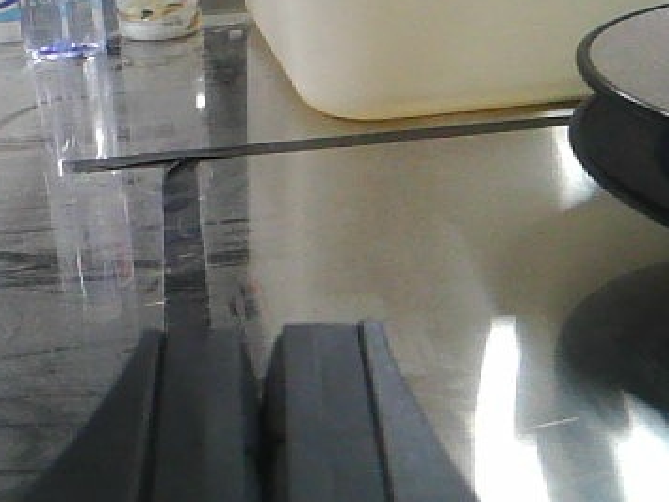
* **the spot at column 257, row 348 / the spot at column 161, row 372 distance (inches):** 8.3
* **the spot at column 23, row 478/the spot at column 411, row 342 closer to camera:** spot at column 23, row 478
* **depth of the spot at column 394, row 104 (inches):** 19.6
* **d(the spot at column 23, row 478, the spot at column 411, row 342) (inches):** 5.1
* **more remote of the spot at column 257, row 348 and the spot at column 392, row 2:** spot at column 392, row 2
